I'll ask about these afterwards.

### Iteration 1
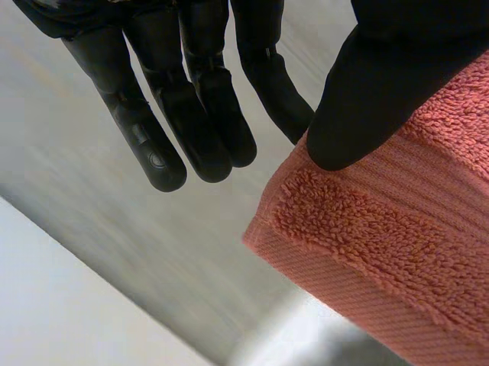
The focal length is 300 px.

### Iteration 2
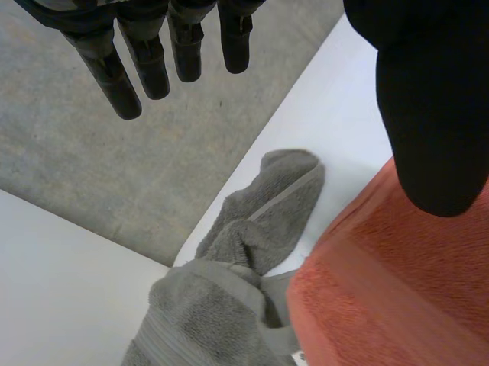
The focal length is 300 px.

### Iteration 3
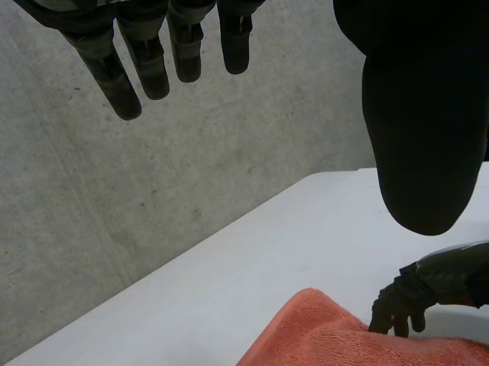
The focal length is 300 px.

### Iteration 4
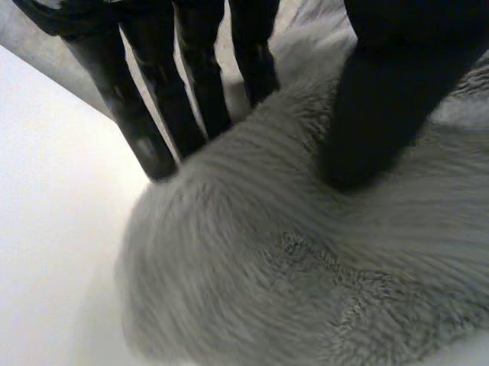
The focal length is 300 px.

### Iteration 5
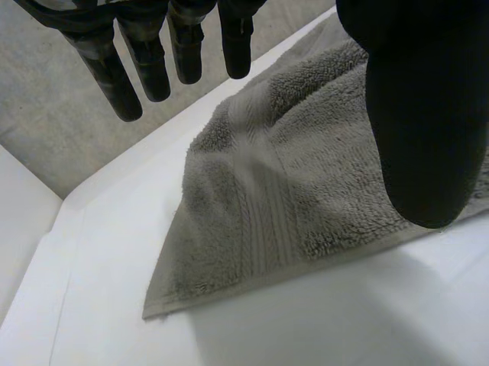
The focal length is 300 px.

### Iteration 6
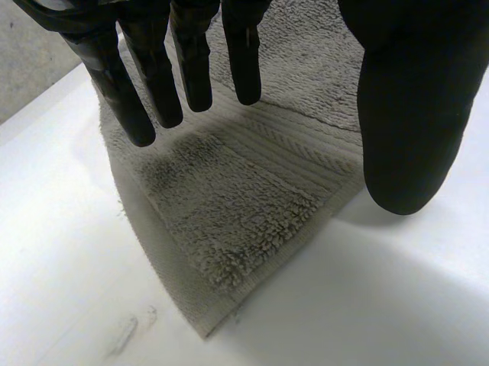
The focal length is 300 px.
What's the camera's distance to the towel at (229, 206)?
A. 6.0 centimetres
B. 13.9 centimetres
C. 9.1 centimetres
B.

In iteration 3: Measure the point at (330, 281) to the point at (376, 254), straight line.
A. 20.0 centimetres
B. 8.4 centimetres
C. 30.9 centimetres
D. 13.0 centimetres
B.

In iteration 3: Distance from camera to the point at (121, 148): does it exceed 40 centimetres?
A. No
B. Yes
B.

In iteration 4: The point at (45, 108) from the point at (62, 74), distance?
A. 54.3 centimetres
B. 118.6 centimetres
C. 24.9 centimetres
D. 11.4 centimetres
D.

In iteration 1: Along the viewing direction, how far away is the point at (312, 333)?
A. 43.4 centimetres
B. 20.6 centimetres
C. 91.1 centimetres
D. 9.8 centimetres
A.

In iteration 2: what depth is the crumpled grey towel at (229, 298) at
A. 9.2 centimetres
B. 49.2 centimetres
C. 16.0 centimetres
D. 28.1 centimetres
D.

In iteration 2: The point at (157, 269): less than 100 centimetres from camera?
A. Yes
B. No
A.

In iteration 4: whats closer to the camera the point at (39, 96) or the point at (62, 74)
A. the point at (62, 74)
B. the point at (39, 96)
B.

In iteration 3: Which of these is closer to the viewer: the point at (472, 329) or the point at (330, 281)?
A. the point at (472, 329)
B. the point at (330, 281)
A.

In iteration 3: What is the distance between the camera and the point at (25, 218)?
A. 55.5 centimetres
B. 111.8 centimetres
A.

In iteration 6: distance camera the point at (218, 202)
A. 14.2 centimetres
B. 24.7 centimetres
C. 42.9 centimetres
A.

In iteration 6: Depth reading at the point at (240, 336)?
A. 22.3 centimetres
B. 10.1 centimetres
B.

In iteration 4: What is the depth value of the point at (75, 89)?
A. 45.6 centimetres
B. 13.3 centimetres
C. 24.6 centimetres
A.

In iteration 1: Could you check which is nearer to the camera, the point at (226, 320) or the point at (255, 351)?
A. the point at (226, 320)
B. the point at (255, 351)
B.

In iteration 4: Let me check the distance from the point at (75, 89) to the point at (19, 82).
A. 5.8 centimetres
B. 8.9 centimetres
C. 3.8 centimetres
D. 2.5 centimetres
B.

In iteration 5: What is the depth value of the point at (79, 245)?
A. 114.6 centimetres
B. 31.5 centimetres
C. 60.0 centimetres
B.

